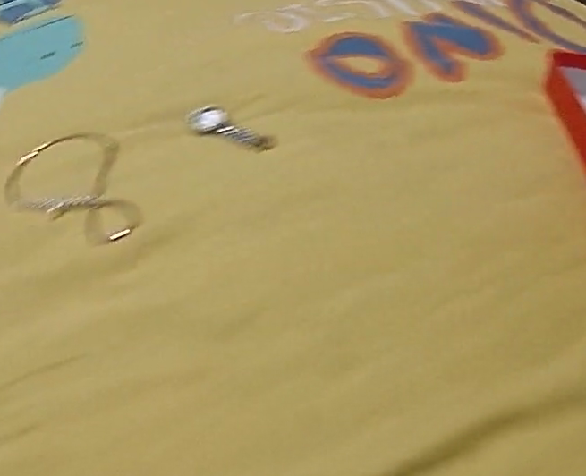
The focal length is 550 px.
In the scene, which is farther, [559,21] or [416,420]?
[559,21]

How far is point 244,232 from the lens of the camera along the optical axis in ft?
1.04

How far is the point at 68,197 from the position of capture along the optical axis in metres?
0.36

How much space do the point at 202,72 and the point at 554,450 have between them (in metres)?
0.40

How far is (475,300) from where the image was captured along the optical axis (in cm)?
27.0

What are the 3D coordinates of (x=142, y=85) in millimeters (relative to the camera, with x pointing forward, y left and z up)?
(463, 129, 140)

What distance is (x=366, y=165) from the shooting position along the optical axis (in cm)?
35.3

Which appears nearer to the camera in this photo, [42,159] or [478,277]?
[478,277]

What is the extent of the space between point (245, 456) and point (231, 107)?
0.908 ft

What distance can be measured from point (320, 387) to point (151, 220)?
0.16 metres

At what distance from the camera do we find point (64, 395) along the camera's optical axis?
0.836ft

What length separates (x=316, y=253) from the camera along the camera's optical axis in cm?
30.1

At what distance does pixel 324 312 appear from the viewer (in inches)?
10.72

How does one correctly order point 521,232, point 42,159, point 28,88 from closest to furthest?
point 521,232
point 42,159
point 28,88

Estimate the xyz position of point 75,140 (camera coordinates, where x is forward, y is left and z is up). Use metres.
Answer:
(0.414, 0.170, 0.085)

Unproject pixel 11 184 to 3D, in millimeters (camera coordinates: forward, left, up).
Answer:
(388, 215, 53)

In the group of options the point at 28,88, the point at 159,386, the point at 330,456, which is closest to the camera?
the point at 330,456

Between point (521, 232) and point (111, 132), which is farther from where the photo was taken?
point (111, 132)

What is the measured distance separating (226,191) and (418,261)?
128 mm

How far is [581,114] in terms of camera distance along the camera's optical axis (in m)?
0.35

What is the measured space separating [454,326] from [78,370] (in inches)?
7.59

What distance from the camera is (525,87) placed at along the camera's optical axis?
1.386 feet

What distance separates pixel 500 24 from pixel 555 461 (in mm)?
455
